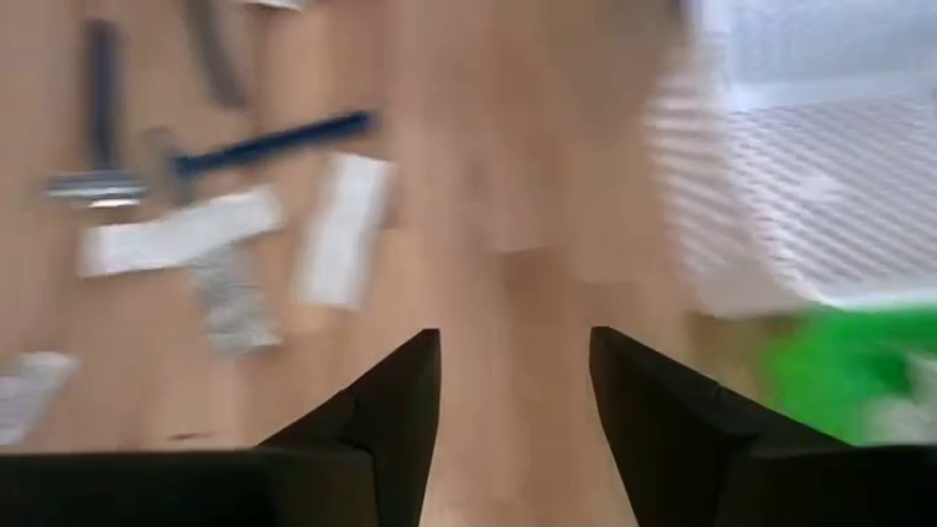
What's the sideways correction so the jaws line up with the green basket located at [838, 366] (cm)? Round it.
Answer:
right: 17 cm
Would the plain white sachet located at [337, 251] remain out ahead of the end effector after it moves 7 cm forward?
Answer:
yes
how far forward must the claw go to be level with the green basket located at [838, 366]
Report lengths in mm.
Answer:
107 mm
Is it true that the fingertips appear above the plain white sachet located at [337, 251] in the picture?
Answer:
no
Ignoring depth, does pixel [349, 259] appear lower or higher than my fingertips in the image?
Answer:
higher
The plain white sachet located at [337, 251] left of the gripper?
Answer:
yes
